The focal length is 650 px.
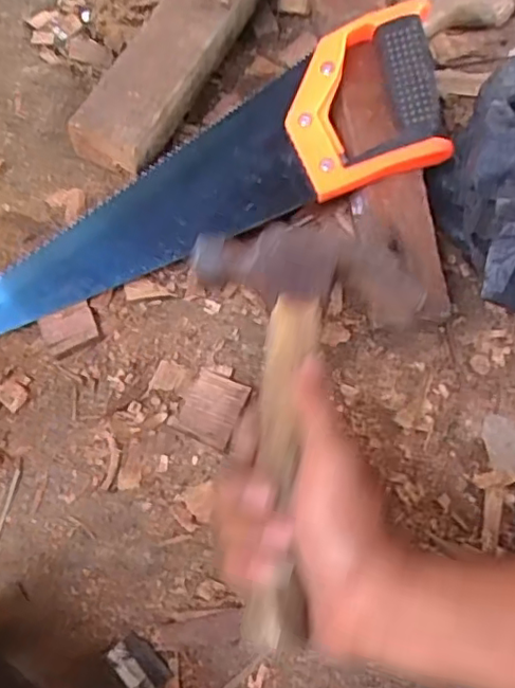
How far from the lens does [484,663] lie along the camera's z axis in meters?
0.269

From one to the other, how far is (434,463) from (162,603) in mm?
203

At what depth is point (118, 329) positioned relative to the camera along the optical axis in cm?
46.2

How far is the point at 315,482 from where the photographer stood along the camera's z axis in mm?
274

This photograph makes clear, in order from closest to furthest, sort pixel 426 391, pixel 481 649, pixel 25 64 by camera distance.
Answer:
pixel 481 649 → pixel 426 391 → pixel 25 64

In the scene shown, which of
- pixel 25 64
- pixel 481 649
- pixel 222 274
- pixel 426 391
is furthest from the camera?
pixel 25 64

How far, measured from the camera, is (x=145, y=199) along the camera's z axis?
46.9 cm

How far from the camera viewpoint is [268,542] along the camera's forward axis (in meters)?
0.282

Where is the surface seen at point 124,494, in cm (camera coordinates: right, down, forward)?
(-8.9, 10.0, 42.2)

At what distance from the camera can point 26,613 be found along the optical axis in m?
0.391

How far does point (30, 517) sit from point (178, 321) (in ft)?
0.550

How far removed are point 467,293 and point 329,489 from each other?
28.7 cm

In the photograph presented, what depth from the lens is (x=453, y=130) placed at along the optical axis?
0.572 meters

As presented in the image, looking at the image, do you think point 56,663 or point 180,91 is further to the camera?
point 180,91

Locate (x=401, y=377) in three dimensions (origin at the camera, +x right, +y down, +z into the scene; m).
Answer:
(0.103, 0.025, 0.471)

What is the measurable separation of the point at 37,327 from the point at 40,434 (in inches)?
3.08

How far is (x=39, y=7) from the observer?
22.60 inches

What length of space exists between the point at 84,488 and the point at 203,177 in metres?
0.234

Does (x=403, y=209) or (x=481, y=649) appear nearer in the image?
(x=481, y=649)

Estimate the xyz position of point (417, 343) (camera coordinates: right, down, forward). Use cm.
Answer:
(11.7, 0.0, 48.4)

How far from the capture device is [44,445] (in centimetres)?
42.9

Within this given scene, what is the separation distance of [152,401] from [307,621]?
0.668 ft

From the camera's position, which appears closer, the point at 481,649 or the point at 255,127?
the point at 481,649
